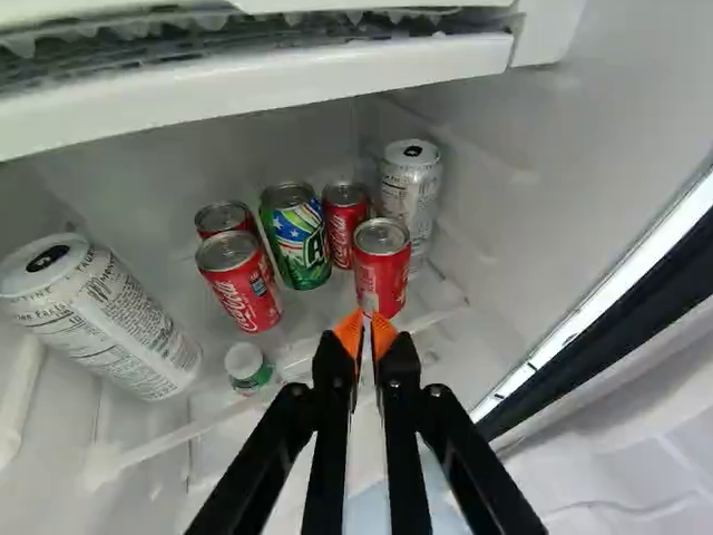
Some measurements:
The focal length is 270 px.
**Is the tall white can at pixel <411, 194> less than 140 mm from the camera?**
no

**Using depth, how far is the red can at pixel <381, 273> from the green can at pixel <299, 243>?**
92 mm or so.

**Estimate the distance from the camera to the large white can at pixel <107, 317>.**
It's about 171 mm away.

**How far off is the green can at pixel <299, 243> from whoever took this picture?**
272 mm, roughly.

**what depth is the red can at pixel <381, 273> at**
250 mm from the camera.

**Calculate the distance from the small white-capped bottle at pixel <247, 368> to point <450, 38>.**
Just about 334 mm.

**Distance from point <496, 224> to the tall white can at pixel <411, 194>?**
Best guess: 82 mm.

